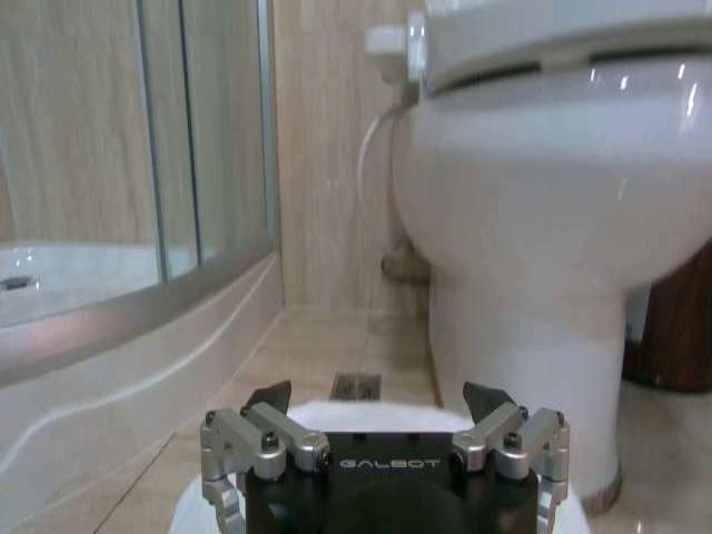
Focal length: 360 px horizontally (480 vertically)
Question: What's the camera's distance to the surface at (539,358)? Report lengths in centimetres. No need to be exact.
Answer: approx. 39 centimetres

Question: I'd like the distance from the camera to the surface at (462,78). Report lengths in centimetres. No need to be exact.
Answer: approx. 37 centimetres

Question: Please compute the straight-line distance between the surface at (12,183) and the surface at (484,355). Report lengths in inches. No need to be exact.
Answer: approx. 51 inches

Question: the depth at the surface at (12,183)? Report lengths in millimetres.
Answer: approx. 1003 millimetres

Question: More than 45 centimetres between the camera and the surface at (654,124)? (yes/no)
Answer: no

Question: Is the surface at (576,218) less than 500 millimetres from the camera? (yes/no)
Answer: yes

